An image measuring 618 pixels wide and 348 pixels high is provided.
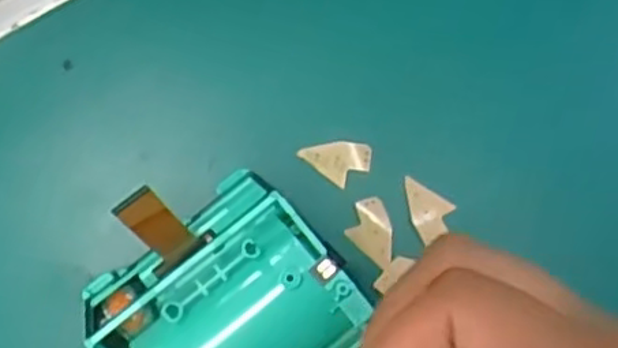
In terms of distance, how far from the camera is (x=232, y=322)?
0.254 metres

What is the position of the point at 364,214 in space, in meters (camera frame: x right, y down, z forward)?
(0.020, 0.015, 0.285)

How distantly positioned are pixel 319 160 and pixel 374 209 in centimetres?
2.7

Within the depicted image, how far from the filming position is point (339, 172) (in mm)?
290

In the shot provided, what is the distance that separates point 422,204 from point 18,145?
15.0 cm

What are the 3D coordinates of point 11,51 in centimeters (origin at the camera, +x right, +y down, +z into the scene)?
(-10.9, -4.5, 29.9)

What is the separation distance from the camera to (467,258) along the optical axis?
7.96 inches

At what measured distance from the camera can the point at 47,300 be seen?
0.969ft

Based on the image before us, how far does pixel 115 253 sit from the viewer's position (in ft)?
0.982

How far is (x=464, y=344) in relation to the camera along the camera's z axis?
0.181m

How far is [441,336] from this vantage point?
0.603ft

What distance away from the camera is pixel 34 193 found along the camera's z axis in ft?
0.983

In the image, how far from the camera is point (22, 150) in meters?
0.299

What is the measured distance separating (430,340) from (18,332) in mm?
171

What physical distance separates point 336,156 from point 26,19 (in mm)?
125

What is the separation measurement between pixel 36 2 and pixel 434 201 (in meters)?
0.164

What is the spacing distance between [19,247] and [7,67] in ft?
0.217

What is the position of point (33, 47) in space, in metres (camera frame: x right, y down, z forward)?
(-0.101, -0.047, 0.299)
